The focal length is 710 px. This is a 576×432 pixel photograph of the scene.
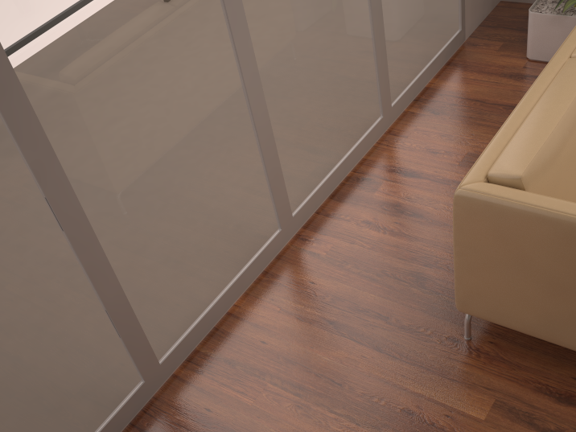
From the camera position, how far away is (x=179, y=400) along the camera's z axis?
296 centimetres

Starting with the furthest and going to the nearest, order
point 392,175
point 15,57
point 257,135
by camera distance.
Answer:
point 392,175
point 257,135
point 15,57

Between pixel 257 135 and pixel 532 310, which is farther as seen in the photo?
pixel 257 135

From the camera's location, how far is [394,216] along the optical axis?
3.60 meters

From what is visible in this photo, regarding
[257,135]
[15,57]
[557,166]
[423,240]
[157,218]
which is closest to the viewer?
[15,57]

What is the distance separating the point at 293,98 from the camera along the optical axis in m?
3.29

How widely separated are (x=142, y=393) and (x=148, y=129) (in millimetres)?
1112

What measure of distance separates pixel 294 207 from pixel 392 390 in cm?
111

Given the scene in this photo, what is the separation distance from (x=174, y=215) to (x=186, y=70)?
56 cm

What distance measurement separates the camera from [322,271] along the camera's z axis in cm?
339

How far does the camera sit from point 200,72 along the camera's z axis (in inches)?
108

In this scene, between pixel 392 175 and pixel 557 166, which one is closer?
pixel 557 166

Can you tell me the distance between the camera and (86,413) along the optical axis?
2.68 metres

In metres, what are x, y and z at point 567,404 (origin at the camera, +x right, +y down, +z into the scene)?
(1.04, 0.70, 2.63)

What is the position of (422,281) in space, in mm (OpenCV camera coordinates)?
(610, 297, 3228)

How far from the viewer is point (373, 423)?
2.71 m

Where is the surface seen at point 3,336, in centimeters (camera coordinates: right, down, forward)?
(-93, 39, 227)

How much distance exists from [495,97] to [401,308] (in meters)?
1.69

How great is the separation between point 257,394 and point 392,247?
101 cm

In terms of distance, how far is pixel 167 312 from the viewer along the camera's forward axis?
2.93m

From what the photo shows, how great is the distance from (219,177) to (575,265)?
56.1 inches

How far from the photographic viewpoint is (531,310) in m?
2.60

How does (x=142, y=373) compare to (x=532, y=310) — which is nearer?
(x=532, y=310)
